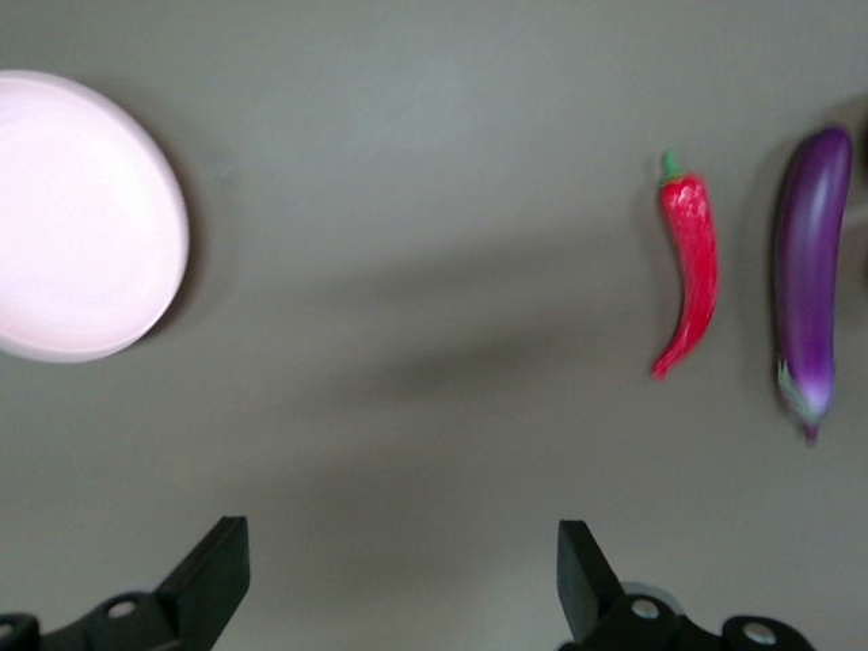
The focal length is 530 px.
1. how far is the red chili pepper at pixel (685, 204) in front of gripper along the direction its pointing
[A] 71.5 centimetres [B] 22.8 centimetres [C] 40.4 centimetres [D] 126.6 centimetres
[B]
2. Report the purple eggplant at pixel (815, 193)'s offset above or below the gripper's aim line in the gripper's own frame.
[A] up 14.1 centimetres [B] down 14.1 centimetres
[A]
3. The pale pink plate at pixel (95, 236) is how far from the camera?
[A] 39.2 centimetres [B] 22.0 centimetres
[A]
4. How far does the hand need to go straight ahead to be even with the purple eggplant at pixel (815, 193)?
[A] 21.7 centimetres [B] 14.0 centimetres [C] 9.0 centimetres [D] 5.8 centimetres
[A]
